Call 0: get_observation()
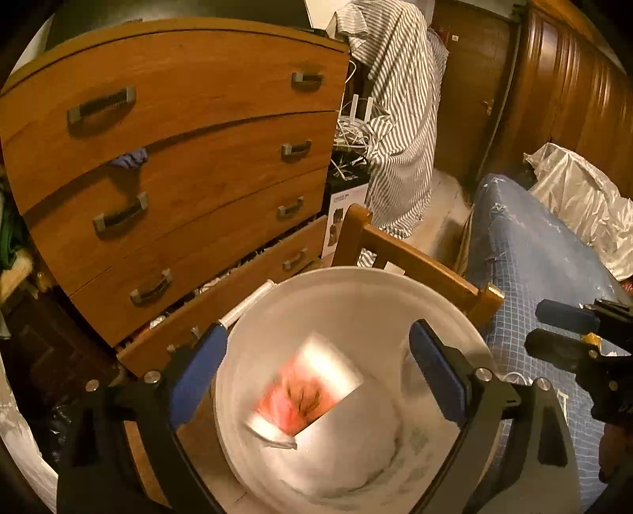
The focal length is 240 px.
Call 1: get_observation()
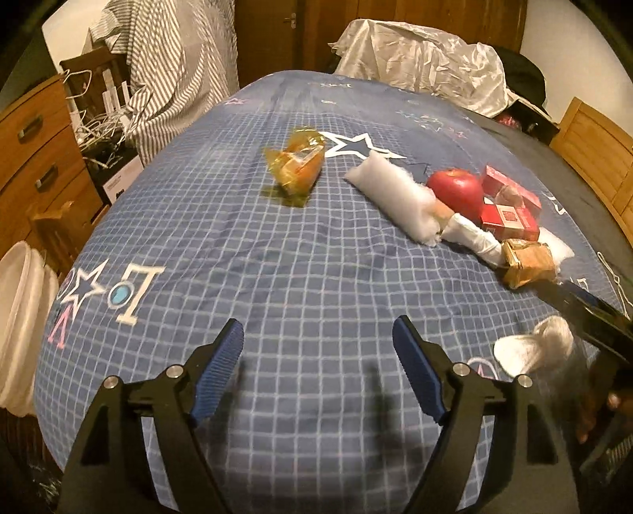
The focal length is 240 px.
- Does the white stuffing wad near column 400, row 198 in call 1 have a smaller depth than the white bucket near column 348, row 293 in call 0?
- yes
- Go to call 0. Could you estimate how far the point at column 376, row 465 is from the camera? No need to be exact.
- 9 in
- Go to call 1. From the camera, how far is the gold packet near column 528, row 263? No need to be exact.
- 7 in
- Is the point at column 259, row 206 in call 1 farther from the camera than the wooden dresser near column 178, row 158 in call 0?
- no
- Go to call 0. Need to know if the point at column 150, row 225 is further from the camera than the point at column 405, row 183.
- no
